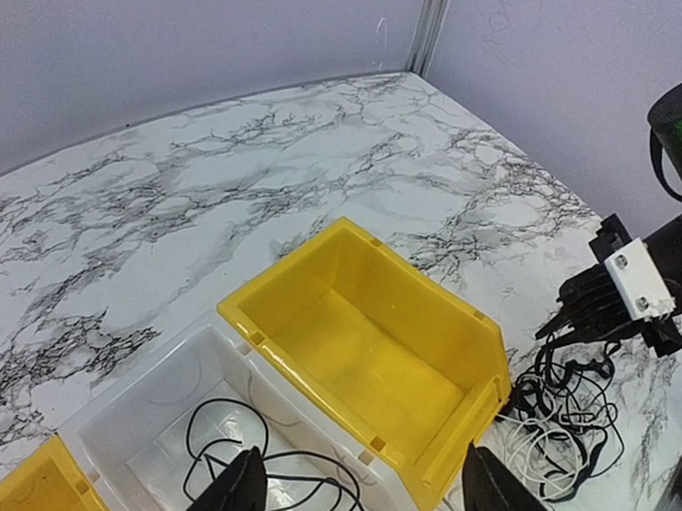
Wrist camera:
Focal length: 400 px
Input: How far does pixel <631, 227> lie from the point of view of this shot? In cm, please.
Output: Estimated at 50.2 centimetres.
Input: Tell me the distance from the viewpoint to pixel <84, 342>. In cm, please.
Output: 27.9 centimetres.
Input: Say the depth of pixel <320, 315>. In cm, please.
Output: I'd estimate 32.7 centimetres.
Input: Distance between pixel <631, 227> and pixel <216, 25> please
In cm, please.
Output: Looks like 67.5 centimetres.
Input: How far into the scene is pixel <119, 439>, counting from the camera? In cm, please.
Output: 20.2 centimetres, roughly.
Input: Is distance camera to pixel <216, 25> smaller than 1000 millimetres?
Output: yes
